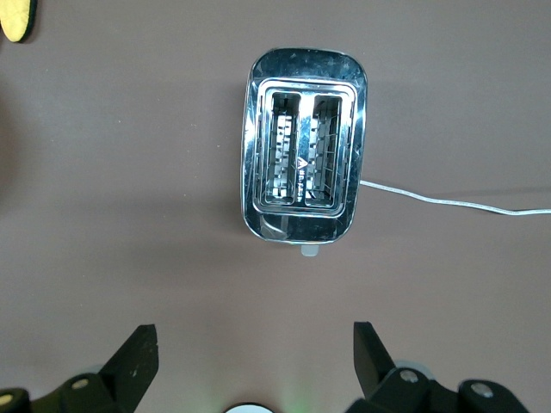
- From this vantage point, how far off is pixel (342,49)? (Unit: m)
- ~0.568 m
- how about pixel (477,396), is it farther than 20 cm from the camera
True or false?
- False
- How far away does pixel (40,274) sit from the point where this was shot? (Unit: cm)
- ~64.0 cm
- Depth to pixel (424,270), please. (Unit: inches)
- ~25.0 in
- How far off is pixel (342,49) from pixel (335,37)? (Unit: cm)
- ~2.3 cm
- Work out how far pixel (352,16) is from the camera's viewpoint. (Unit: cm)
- ~55.8 cm
